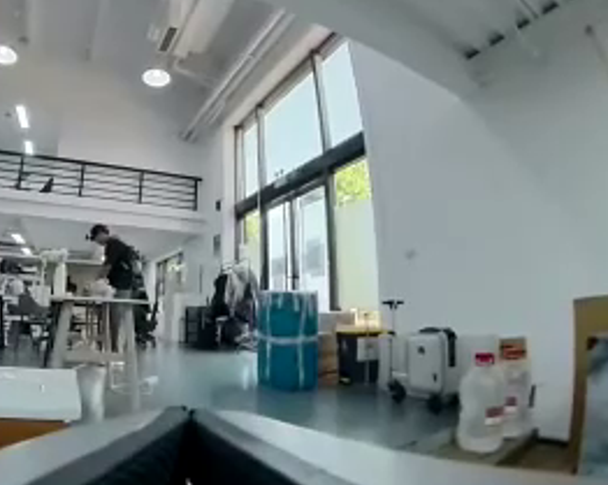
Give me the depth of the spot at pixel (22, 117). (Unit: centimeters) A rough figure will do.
I'd say 500cm.
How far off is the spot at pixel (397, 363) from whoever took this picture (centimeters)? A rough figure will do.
Around 279cm.
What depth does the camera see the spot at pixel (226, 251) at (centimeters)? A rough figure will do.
I'd estimate 668cm.
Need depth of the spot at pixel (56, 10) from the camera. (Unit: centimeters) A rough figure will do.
I'd estimate 449cm.
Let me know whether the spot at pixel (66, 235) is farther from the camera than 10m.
No
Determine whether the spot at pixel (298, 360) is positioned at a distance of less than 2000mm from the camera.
No
